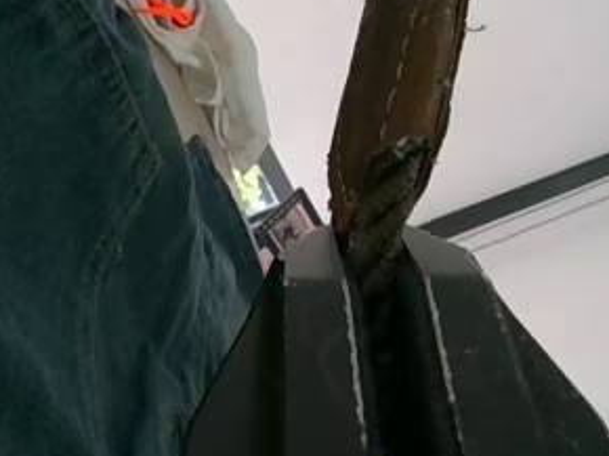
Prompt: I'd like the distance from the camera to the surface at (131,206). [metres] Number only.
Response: 0.302

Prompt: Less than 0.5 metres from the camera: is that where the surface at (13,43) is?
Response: yes

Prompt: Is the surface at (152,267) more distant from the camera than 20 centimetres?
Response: yes

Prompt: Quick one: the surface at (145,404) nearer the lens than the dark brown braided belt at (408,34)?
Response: no

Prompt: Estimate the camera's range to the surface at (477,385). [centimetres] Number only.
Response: 6.7

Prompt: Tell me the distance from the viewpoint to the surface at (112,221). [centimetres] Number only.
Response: 29.0

